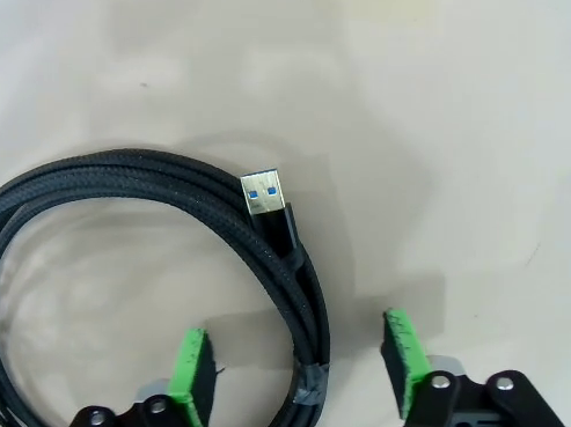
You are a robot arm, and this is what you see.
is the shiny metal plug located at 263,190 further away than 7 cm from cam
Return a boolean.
True
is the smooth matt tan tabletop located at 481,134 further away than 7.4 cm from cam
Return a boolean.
True
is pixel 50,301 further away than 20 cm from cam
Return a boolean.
False
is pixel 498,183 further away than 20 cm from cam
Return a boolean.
False
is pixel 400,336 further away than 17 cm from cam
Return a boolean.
False
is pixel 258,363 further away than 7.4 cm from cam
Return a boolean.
True
